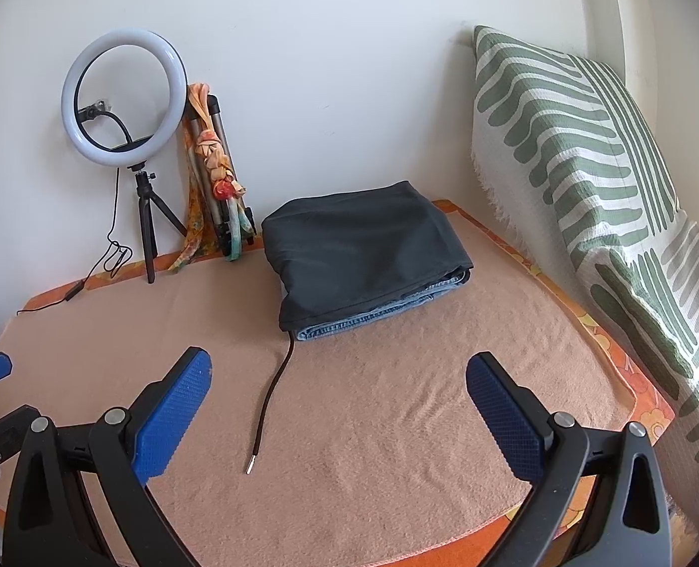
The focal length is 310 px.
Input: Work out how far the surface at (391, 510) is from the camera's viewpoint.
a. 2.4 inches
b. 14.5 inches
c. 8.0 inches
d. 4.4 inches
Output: c. 8.0 inches
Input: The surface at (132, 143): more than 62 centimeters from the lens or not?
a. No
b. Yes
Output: a. No
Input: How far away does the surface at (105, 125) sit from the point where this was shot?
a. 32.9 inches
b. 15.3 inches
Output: b. 15.3 inches
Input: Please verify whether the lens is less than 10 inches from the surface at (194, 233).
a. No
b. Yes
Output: a. No
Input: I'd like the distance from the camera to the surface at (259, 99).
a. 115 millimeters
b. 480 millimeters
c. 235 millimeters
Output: b. 480 millimeters
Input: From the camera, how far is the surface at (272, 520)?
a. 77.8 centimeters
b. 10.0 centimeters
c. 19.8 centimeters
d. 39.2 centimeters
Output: c. 19.8 centimeters
